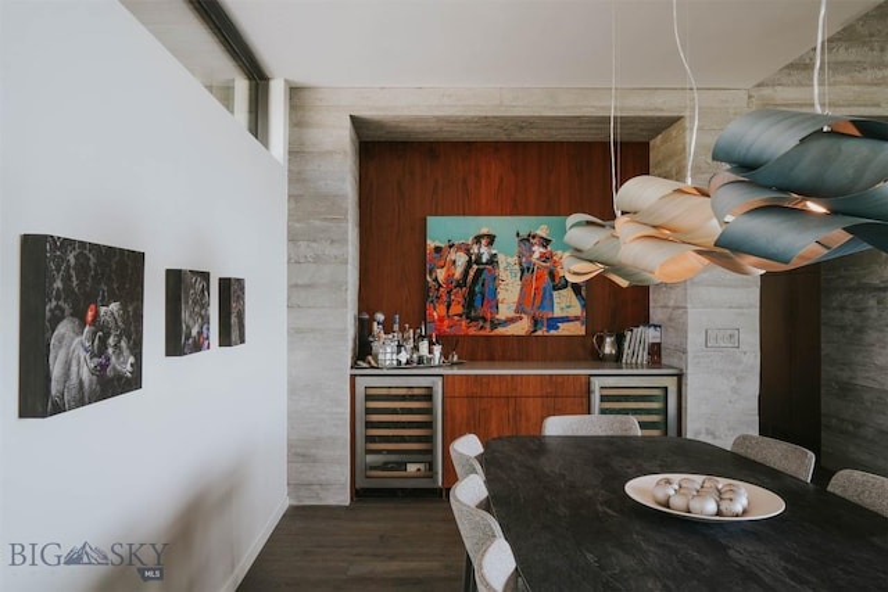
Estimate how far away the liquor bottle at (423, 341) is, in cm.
453.9
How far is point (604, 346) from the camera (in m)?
4.797
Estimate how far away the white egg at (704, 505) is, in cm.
177.9
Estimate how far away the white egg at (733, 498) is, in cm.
181.4
